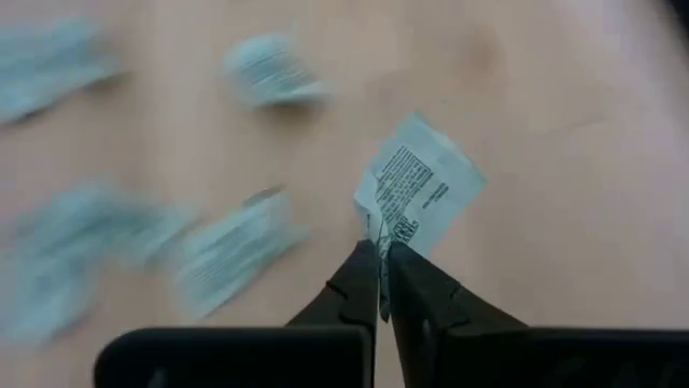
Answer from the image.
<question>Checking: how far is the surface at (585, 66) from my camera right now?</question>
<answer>19.6 cm.</answer>
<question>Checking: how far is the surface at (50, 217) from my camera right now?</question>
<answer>15.9 cm.</answer>
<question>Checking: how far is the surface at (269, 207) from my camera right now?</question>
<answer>16.5 cm.</answer>
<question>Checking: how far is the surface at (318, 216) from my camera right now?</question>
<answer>16.6 cm.</answer>
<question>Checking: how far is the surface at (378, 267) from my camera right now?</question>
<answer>8.6 cm.</answer>
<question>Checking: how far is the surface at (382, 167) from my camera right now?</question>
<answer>11.6 cm.</answer>
